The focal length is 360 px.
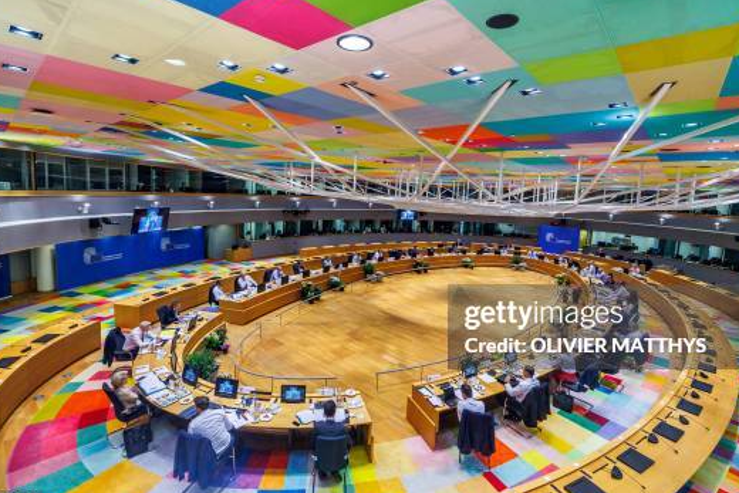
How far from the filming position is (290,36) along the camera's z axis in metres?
2.68

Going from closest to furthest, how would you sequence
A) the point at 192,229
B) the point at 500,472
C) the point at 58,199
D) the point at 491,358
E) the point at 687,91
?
the point at 687,91
the point at 500,472
the point at 491,358
the point at 58,199
the point at 192,229

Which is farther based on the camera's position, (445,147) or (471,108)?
(445,147)

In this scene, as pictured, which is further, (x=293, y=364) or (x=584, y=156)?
(x=293, y=364)

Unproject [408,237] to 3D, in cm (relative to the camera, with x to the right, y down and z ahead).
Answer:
(321, -77, 2973)

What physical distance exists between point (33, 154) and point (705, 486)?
2132 cm

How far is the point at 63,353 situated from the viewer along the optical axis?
834cm

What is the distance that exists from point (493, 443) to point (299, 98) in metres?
5.78

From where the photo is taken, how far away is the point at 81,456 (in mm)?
5839

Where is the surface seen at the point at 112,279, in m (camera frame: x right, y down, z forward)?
(-11.35, 1.40, 16.17)

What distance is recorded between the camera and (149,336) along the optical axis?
8633 mm

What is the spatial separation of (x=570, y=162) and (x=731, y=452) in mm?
6250

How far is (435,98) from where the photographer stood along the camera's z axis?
158 inches

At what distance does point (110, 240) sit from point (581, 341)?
1831 cm

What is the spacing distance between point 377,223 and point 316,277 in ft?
47.4

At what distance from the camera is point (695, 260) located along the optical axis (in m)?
18.9

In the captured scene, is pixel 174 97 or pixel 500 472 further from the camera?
pixel 500 472

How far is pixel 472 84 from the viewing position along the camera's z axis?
11.5ft

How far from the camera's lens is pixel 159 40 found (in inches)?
113

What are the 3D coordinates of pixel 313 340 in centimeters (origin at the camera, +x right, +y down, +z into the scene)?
(-168, 278, 1101)

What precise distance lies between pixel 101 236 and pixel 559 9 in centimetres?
1703

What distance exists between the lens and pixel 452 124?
17.4 feet

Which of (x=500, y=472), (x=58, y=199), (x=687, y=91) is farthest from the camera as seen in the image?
(x=58, y=199)
